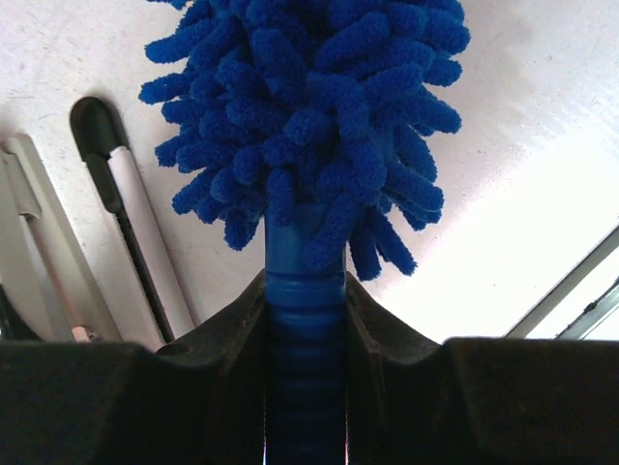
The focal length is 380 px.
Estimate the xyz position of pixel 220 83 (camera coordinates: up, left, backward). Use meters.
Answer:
(0.038, 0.023, -0.098)

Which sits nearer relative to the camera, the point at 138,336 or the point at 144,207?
the point at 144,207

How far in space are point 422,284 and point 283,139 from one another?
121 mm

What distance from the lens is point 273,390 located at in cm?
10.9

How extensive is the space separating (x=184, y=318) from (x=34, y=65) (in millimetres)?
170

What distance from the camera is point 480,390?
0.035 metres

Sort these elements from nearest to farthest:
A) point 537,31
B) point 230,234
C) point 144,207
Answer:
point 230,234 → point 537,31 → point 144,207

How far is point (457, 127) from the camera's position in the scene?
10.5 centimetres

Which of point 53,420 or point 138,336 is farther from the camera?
point 138,336

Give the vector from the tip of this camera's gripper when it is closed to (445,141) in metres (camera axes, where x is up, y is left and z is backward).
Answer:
(0.059, -0.064, -0.025)

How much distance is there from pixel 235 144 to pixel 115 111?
5.72 inches

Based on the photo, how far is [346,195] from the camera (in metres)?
0.102

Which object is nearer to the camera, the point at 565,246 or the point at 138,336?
the point at 565,246

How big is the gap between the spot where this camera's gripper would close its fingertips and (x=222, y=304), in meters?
0.084

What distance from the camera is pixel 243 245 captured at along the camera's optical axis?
0.381ft

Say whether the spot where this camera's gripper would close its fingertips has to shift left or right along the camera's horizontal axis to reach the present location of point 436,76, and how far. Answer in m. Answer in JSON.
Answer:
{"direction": "right", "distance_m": 0.037}

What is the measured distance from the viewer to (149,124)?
20.6 centimetres

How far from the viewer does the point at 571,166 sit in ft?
0.541

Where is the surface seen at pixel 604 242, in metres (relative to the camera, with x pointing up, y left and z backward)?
(-0.005, -0.131, -0.168)

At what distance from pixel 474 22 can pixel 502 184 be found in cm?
7.2

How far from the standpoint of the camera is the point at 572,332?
0.584 feet

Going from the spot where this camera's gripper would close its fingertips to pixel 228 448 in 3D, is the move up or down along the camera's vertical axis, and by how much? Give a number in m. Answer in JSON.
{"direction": "down", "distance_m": 0.021}

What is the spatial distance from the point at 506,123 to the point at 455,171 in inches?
1.17

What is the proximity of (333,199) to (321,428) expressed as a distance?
0.215 feet

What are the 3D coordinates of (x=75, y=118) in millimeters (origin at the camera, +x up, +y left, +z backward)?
(61, 126, -202)

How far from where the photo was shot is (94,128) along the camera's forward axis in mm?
200

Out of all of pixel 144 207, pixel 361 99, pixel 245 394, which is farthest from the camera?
pixel 144 207
